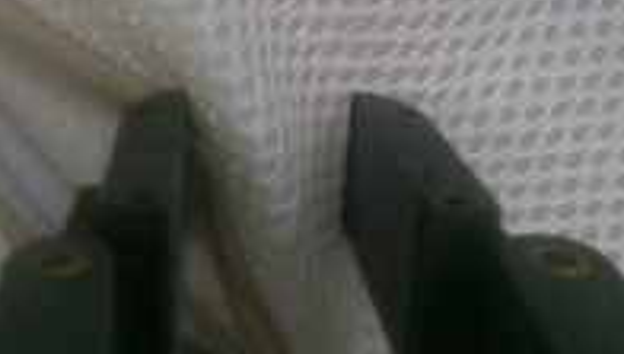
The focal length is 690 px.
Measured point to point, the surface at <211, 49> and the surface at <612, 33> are 5.5 cm apart.
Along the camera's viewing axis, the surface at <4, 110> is 9.0 cm out.
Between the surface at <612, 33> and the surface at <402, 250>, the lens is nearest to the surface at <402, 250>.
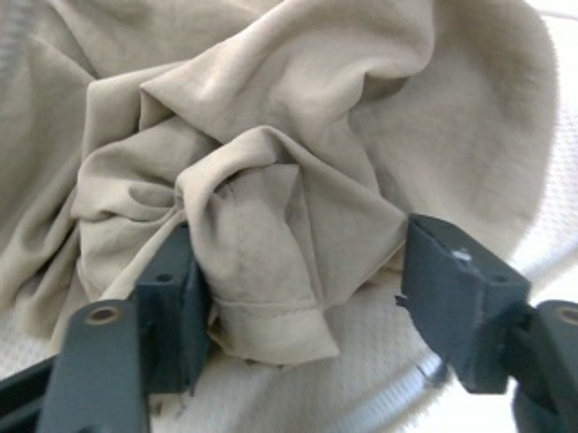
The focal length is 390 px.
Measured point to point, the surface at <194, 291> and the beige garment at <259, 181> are 2.9 cm apart.
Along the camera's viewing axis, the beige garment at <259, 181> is 9.0 cm out.
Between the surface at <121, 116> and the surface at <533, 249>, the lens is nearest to the surface at <121, 116>.
